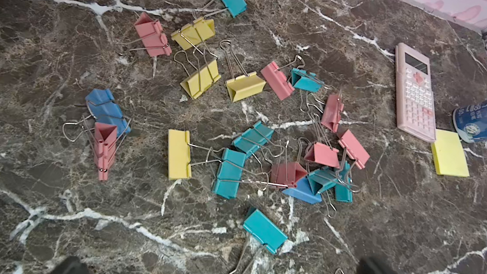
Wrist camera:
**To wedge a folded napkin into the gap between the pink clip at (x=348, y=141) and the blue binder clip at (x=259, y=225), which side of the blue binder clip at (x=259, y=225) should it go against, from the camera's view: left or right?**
Right.

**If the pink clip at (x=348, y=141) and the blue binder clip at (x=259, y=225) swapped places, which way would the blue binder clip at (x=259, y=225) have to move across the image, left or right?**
Right.

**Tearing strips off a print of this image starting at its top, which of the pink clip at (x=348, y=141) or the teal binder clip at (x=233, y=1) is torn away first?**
The teal binder clip.

